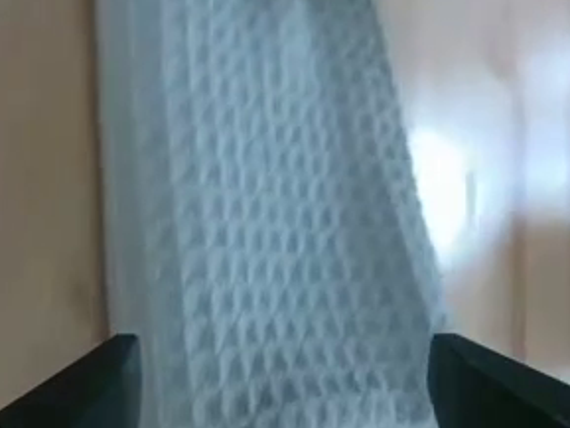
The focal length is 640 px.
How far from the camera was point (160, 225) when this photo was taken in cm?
14.4

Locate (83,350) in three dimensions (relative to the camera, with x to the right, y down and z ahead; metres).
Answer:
(-0.046, 0.031, 0.141)

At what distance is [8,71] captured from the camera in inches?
5.63

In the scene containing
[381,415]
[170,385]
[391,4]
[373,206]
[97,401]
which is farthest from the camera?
[391,4]

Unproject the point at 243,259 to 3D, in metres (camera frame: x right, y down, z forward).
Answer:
(-0.010, 0.011, 0.155)

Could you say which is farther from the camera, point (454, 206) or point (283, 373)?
point (454, 206)

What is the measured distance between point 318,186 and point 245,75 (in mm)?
36

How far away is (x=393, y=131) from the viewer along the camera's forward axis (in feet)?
0.653

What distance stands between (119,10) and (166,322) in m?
0.075

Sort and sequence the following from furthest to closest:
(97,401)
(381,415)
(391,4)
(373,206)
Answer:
(391,4), (373,206), (381,415), (97,401)

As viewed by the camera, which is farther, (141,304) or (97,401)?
(141,304)

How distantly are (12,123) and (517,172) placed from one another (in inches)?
9.56

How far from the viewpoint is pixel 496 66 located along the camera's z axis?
321mm

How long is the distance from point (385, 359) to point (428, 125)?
0.122 m

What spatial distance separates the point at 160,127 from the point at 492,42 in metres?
0.224

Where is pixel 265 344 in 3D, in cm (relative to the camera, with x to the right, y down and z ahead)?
(-0.5, 3.1, 15.2)

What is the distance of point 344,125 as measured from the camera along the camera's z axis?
7.61 inches

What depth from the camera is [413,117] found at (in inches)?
10.19

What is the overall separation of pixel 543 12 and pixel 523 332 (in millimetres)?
191

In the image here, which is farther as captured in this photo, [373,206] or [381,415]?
[373,206]

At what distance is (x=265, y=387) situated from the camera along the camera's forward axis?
0.147m

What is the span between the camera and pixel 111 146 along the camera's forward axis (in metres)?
0.150

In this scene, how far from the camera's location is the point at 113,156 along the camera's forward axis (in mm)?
150
